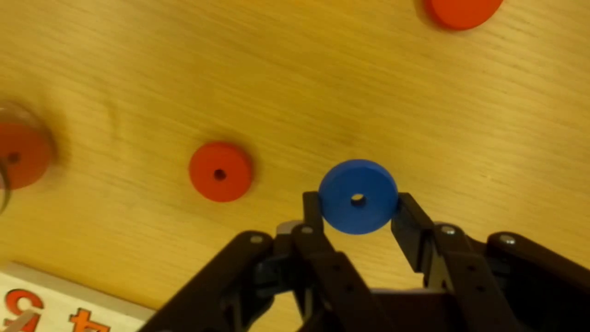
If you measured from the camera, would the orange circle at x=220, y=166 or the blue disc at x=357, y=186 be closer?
The blue disc.

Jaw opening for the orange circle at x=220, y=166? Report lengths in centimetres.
3.6 centimetres.

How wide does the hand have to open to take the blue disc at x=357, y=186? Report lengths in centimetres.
3.5 centimetres.

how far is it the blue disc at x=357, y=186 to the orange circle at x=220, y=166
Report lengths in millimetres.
82 millimetres.

